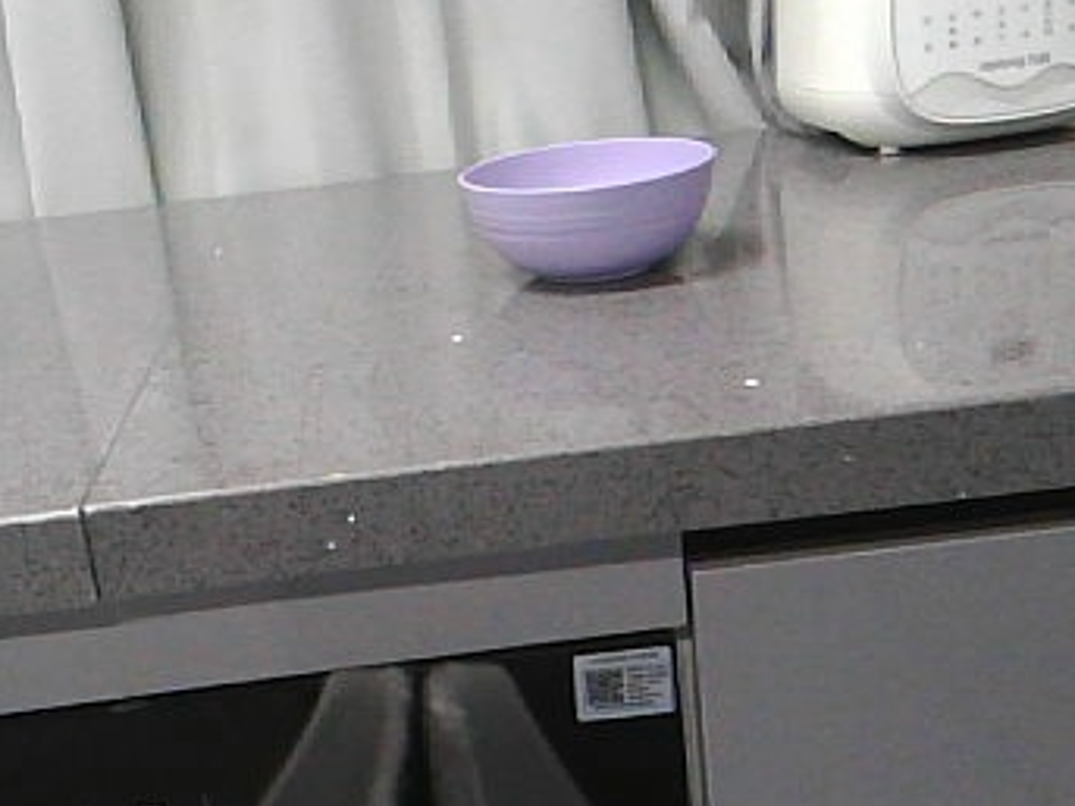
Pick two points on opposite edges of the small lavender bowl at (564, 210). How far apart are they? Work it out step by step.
True span ≈ 11.7 cm
Edge pixels: (468, 210), (700, 210)
Span in pixels = 700 - 468 = 232 px
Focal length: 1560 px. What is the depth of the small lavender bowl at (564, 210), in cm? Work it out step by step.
Distance = focal length * true span / span in pixels = 1560 * 11.7 / 232 = 78.7 cm
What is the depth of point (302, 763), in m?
0.10
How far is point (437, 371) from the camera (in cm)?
70.5
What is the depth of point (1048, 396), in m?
0.59
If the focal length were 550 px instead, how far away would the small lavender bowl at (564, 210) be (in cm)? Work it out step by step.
Distance = focal length * true span / span in pixels = 550 * 11.7 / 232 = 27.7 cm
